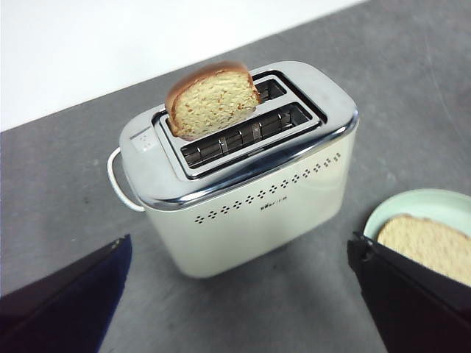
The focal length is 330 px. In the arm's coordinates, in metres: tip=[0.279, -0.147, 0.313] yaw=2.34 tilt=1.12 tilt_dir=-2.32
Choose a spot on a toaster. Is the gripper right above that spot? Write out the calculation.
Toaster: pixel (228, 195)
Spot straight below the gripper: below the picture
Error right in the picture ≈ -0.026 m
Error up in the picture ≈ 0.135 m
Picture right, in the arm's axes = (cos(yaw), sin(yaw)) = (cos(2.34), sin(2.34)) = (-0.696, 0.718)
Picture up, in the arm's axes = (-sin(yaw), cos(yaw)) = (-0.718, -0.696)
Move = error right × picture right + error up × picture up = -0.026 × (-0.696, 0.718) + 0.135 × (-0.718, -0.696) = (-0.079, -0.113) m
New position = tip + move = (0.279, -0.147) + (-0.079, -0.113) = (0.200, -0.260) m
Length of the move = √((-0.079)² + (-0.113)²) = 0.138 m
Lined up (within 0.02 m)? 0.138 ≥ 0.02, so no
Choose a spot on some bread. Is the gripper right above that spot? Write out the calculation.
Bread: pixel (216, 95)
Spot straight below the gripper: below the picture
Error right in the picture ≈ -0.036 m
Error up in the picture ≈ 0.242 m
Picture right, in the arm's axes = (cos(yaw), sin(yaw)) = (cos(2.34), sin(2.34)) = (-0.696, 0.718)
Picture up, in the arm's axes = (-sin(yaw), cos(yaw)) = (-0.718, -0.696)
Move = error right × picture right + error up × picture up = -0.036 × (-0.696, 0.718) + 0.242 × (-0.718, -0.696) = (-0.149, -0.194) m
New position = tip + move = (0.279, -0.147) + (-0.149, -0.194) = (0.130, -0.341) m
Length of the move = √((-0.149)² + (-0.194)²) = 0.245 m
Lined up (within 0.02 m)? 0.245 ≥ 0.02, so no
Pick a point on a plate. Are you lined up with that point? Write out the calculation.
Plate: pixel (449, 207)
Spot straight below the gripper: below the picture
Error right in the picture ≈ 0.252 m
Error up in the picture ≈ 0.210 m
Picture right, in the arm's axes = (cos(yaw), sin(yaw)) = (cos(2.34), sin(2.34)) = (-0.696, 0.718)
Picture up, in the arm's axes = (-sin(yaw), cos(yaw)) = (-0.718, -0.696)
Move = error right × picture right + error up × picture up = 0.252 × (-0.696, 0.718) + 0.210 × (-0.718, -0.696) = (-0.326, 0.035) m
New position = tip + move = (0.279, -0.147) + (-0.326, 0.035) = (-0.047, -0.112) m
Length of the move = √((-0.326)² + 0.035²) = 0.328 m
Lined up (within 0.02 m)? 0.328 ≥ 0.02, so no
